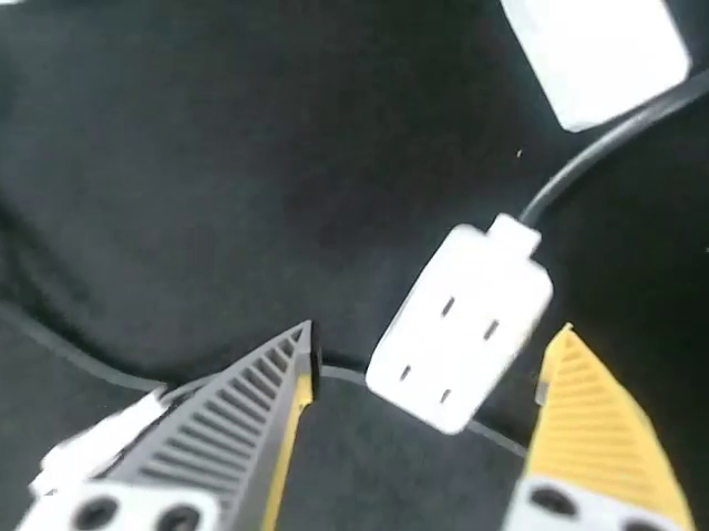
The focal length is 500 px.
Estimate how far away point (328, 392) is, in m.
0.16
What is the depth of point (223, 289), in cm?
15.9
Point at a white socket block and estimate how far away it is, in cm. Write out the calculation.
Location: (461, 328)
Edges: (409, 413), (524, 225)
Apparent size = √((524 - 409)² + (413 - 225)²) = 220 px
Actual size ≈ 5.7 cm
Distance from the camera = focal length · actual size / apparent size = 500 · 5.7 / 220 = 13.0 cm
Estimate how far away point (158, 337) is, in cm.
16.6
